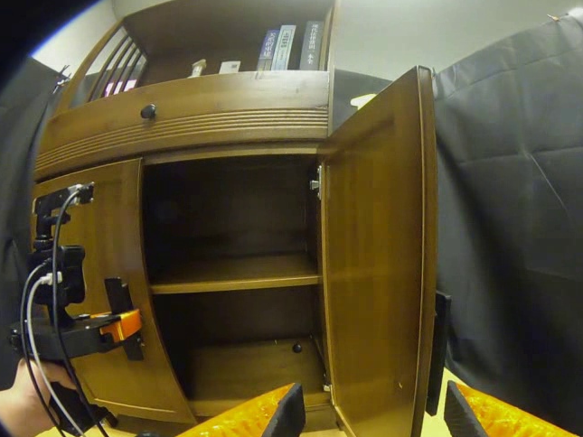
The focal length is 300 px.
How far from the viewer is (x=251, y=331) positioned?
808 millimetres

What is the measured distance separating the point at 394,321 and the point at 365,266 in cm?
6.8

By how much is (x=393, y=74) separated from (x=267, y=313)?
1.435m

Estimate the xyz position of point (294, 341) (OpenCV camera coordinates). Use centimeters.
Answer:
(-0.8, 40.1, 77.6)

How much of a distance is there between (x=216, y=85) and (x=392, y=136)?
356 millimetres

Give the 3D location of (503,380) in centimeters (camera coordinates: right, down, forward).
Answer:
(70.1, 62.4, 64.0)

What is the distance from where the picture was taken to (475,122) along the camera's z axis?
0.843 m

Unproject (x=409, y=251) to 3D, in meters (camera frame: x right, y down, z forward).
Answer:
(0.070, 0.021, 0.160)

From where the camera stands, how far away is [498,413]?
6.7 centimetres

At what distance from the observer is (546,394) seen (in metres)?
0.461

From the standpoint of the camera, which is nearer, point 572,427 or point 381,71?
point 572,427

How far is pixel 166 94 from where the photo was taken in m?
0.410

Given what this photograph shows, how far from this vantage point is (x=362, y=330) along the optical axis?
0.836 feet

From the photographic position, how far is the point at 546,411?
1.425 feet

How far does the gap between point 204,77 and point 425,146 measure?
417mm

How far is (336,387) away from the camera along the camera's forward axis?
40.0 centimetres

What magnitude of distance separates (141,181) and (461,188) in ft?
3.237

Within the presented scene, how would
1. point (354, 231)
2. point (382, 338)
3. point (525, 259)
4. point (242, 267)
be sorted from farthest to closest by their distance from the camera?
point (525, 259), point (242, 267), point (354, 231), point (382, 338)

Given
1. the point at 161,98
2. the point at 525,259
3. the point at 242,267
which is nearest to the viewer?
the point at 161,98

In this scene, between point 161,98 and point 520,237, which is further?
point 520,237

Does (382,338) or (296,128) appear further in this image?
(296,128)

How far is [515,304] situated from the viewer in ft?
2.166

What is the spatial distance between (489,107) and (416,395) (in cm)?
104.1
